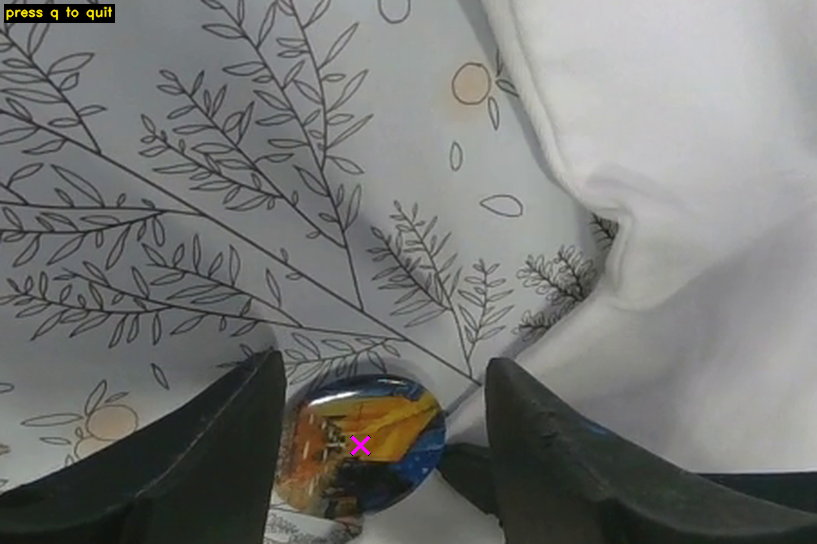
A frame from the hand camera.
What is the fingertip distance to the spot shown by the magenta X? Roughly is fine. 0.03 metres
